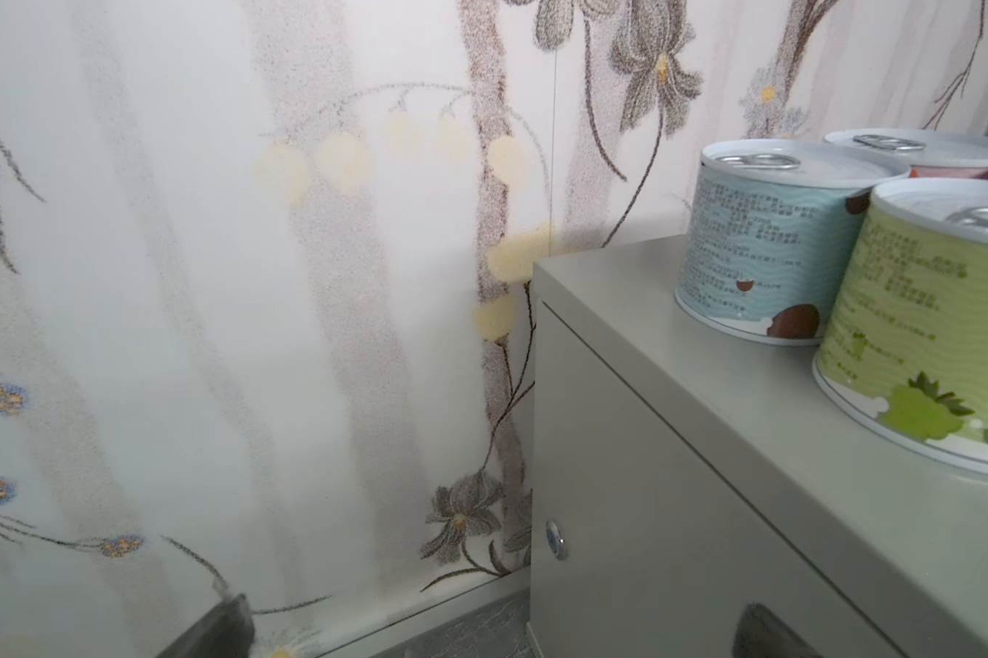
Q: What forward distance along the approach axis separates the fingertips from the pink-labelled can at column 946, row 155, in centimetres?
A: 16.3cm
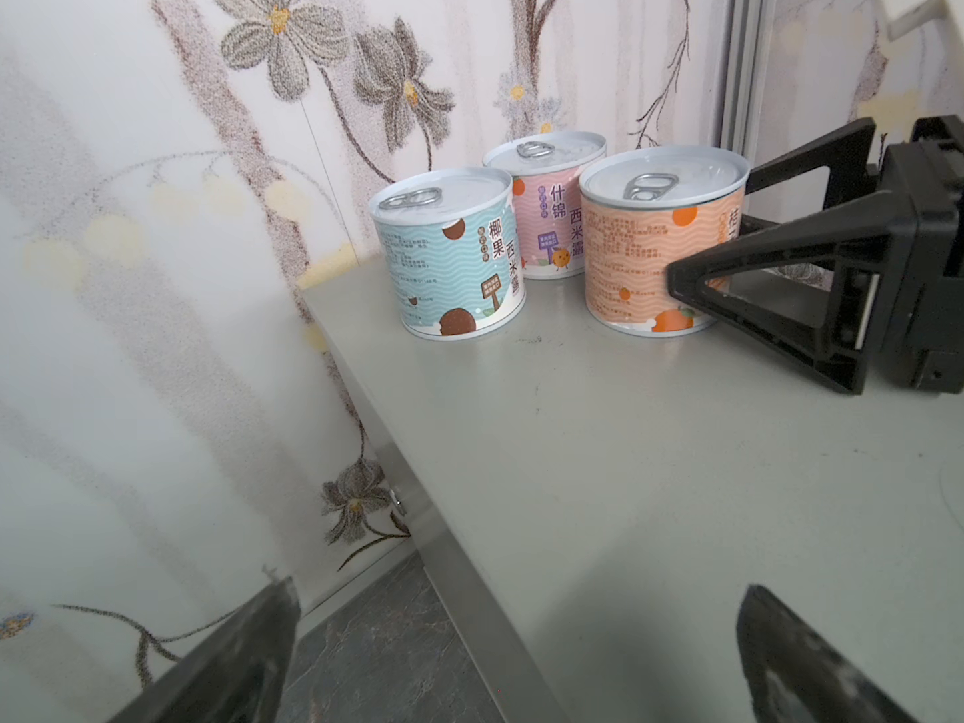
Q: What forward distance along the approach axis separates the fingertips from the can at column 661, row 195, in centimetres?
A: 13.1cm
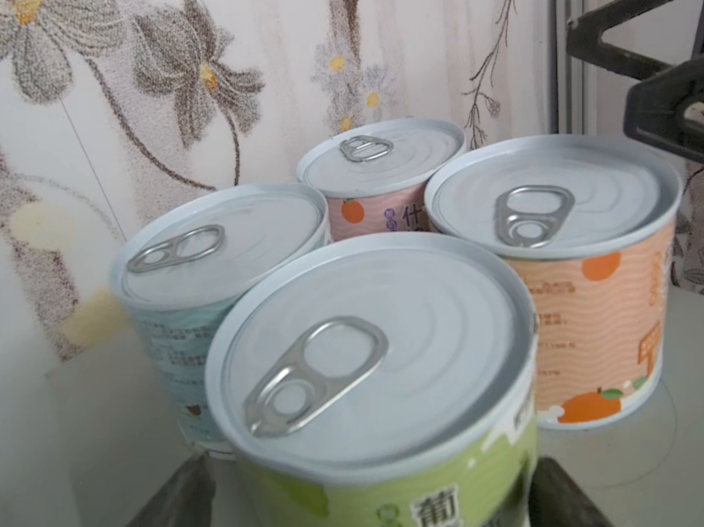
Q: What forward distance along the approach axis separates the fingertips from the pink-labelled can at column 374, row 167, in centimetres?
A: 11.7cm
